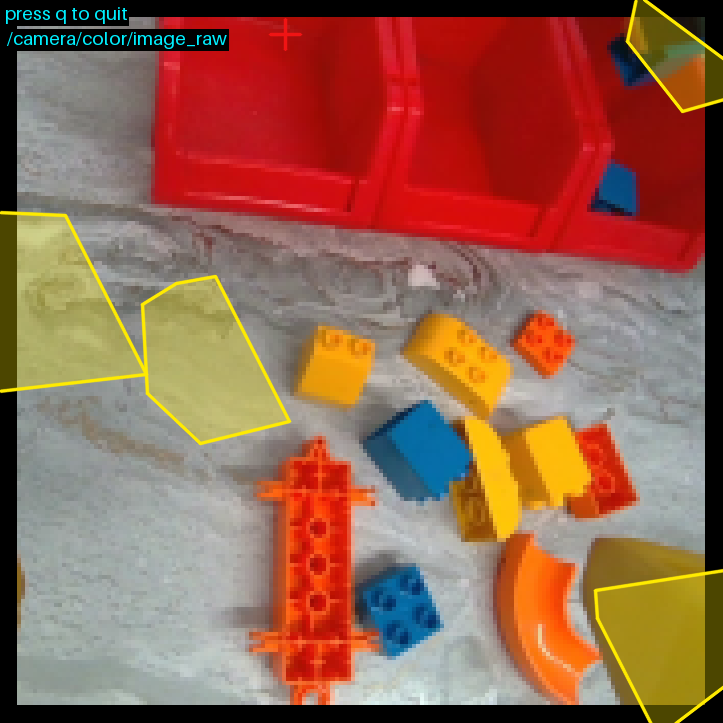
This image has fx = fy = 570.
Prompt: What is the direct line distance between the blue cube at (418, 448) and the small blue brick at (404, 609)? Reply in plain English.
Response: About 8 centimetres.

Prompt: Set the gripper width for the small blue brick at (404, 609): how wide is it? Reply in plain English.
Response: Approximately 4 centimetres.

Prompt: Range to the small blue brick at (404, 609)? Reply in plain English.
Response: Close to 26 centimetres.

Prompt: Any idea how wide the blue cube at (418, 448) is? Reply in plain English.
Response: Looks like 4 centimetres.

